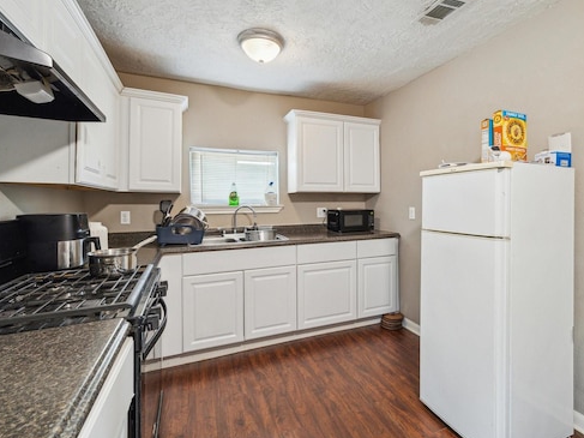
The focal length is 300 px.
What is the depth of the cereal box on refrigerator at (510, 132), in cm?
169.0
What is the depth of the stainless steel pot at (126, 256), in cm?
140.0
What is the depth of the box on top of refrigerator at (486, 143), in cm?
172.0
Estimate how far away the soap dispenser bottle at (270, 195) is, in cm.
328.3
